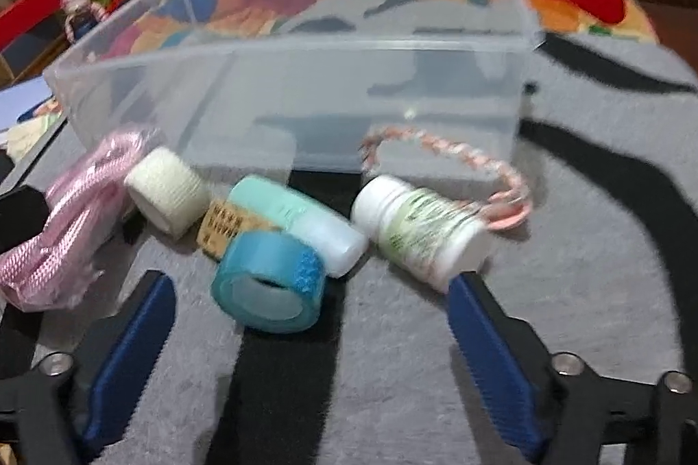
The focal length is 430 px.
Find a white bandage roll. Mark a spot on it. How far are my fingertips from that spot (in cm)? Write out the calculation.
Where the fingertips would meet: pixel (310, 288), depth ≈ 12.9 cm
White bandage roll: pixel (166, 189), depth ≈ 18.1 cm
Ahead = object depth - fingertip depth = 18.1 - 12.9 = 5.2 cm
Right of the fingertips ≈ -6.3 cm
Down from the fingertips ≈ -2.9 cm
Straight-line distance = √(ahead² + right² + down²) = √(5.2² + (-6.3)² + (-2.9)²) = 8.7 cm
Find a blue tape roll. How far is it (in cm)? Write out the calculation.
Location: (269, 282)
Edges: (219, 266), (322, 296)
Size in pixels = √((322 - 219)² + (296 - 266)²) = 107 px
True size ≈ 3.6 cm
Distance from the camera = focal length · true size / size in pixels = 430 · 3.6 / 107 = 14.5 cm
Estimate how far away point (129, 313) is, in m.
0.086
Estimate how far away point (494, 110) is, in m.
0.159
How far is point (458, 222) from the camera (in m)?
0.137
